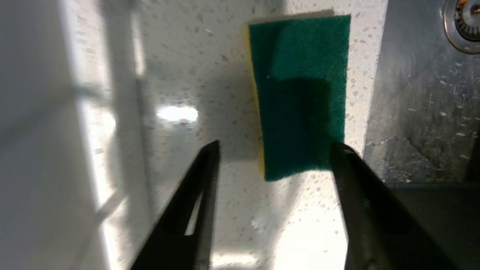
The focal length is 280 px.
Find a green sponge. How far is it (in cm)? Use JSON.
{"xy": [298, 47], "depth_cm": 15.8}
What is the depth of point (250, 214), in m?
0.21
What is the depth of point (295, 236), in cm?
22.2
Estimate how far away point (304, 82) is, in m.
0.17
